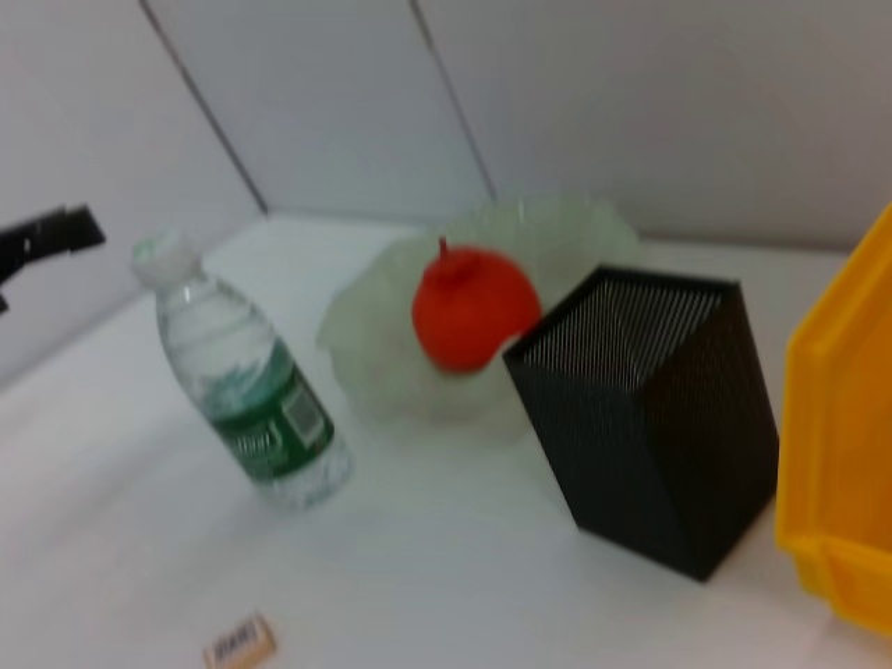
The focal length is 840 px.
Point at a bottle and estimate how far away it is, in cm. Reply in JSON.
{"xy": [230, 361], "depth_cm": 45.3}
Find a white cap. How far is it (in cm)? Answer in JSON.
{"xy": [165, 258], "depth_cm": 42.7}
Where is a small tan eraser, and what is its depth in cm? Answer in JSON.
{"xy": [248, 644], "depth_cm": 41.3}
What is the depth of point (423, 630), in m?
0.395
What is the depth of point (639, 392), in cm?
30.6
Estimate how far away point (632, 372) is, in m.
0.400
